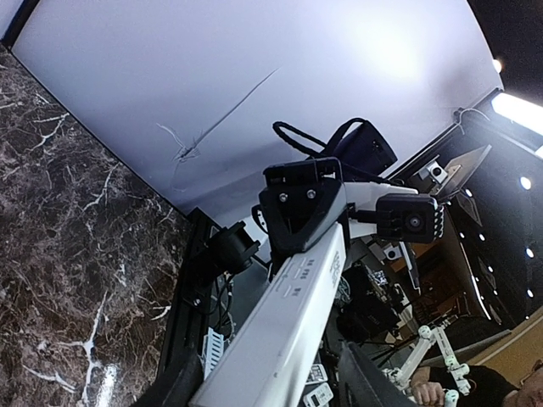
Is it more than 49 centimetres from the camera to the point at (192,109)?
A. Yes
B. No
A
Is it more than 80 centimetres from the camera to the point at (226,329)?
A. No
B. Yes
A
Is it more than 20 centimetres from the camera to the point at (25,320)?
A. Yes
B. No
A
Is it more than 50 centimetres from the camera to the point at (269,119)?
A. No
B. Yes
B
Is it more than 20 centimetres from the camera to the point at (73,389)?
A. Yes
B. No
A
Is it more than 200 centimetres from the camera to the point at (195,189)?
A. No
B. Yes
A
